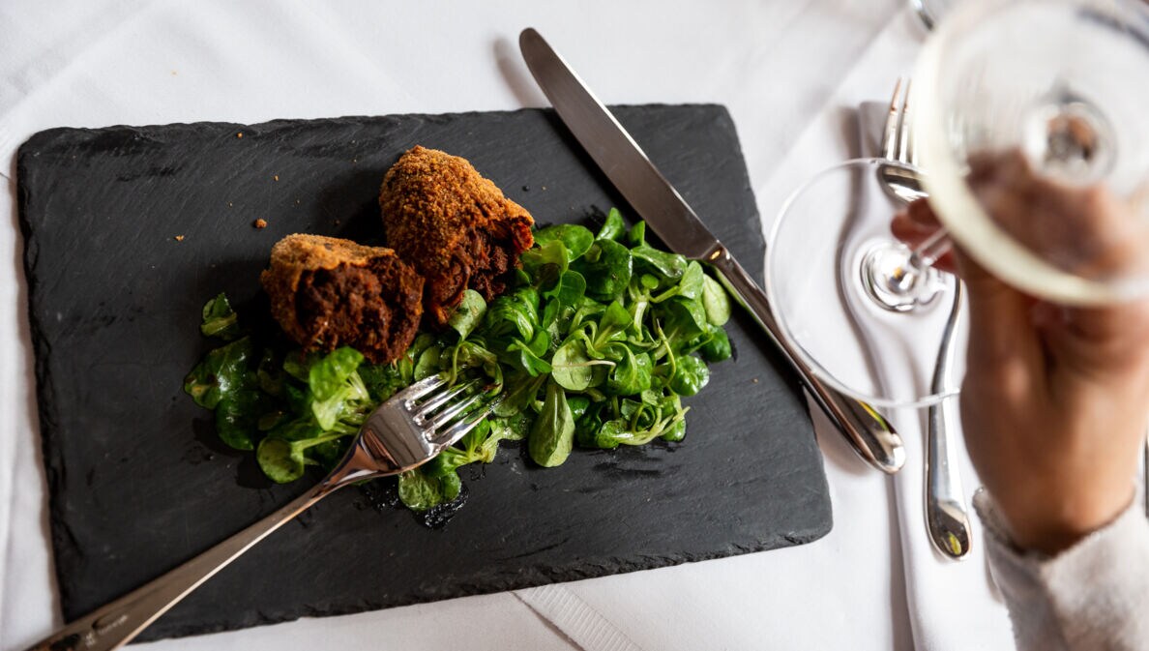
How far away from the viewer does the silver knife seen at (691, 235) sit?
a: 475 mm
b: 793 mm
a: 475 mm
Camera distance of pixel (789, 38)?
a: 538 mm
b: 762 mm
a: 538 mm
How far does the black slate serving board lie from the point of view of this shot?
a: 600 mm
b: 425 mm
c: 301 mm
b: 425 mm
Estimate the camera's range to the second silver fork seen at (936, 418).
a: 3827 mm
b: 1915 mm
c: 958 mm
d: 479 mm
d: 479 mm
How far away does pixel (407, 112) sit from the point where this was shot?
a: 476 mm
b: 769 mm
a: 476 mm
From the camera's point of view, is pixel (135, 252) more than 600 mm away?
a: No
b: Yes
a: No
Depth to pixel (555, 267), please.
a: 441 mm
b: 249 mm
a: 441 mm
